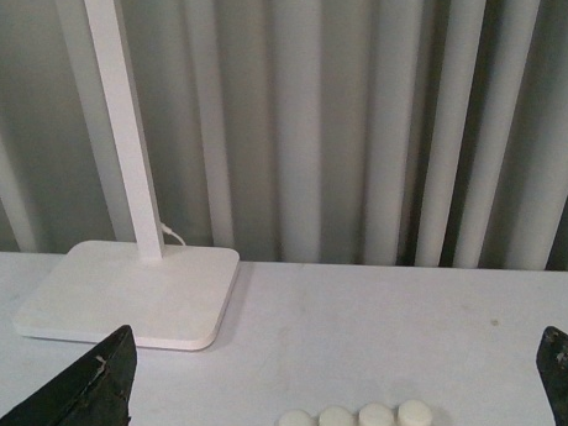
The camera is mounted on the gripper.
Query: From where this photo was taken, how far away is the point at [61, 290], in cm? Leave out the unit.
Result: 52.8
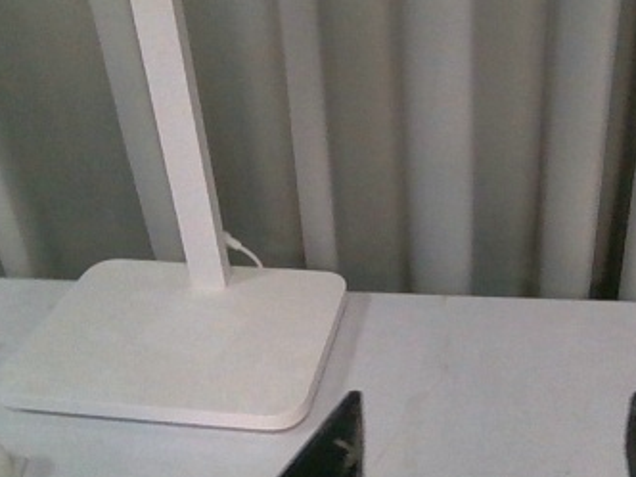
Query: From where this photo was taken, how far away is the point at [292, 255], in cm? Leave out the unit.
Result: 67.8
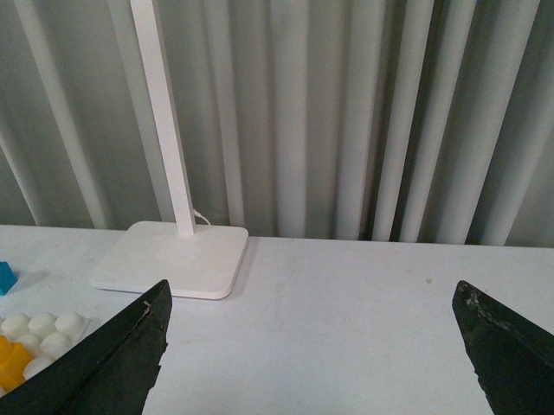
Query: From where this photo was taken, how far away is the point at [3, 214], in cm? Leave out the unit.
Result: 68.0
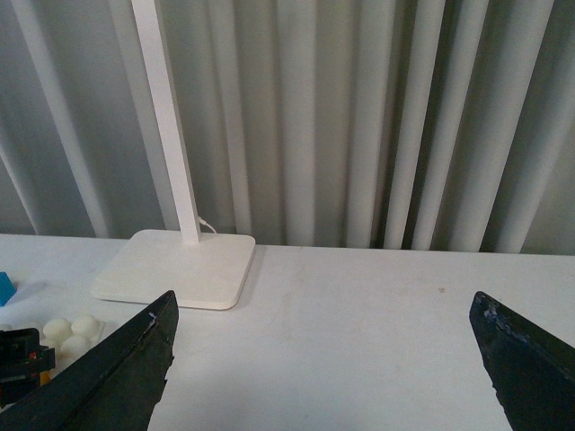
Query: From where this photo was taken, how far away is the point at [237, 116], in cm? Leave out the unit.
Result: 53.9
